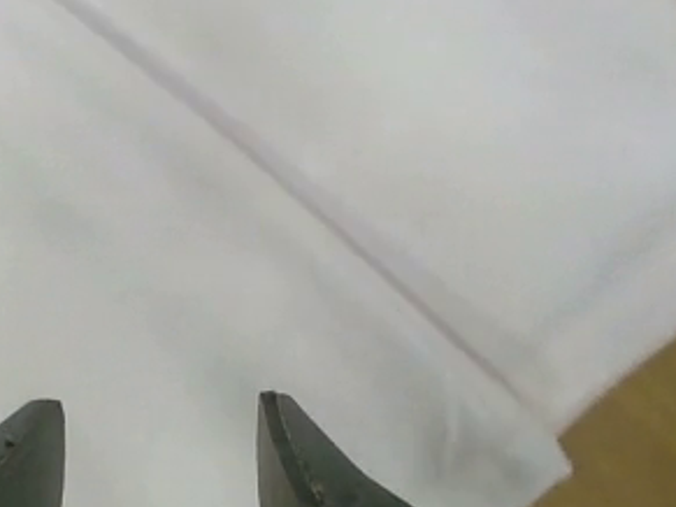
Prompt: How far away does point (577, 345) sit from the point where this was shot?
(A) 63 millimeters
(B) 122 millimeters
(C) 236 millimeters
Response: C

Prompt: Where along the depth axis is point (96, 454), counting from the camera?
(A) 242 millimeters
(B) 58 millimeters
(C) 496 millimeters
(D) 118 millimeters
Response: A

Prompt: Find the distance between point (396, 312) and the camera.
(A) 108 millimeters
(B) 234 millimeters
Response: B

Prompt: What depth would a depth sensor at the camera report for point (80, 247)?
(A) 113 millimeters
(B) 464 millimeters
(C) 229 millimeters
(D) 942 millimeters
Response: C

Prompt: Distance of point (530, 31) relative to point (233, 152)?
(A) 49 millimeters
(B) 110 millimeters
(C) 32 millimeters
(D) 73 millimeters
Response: D

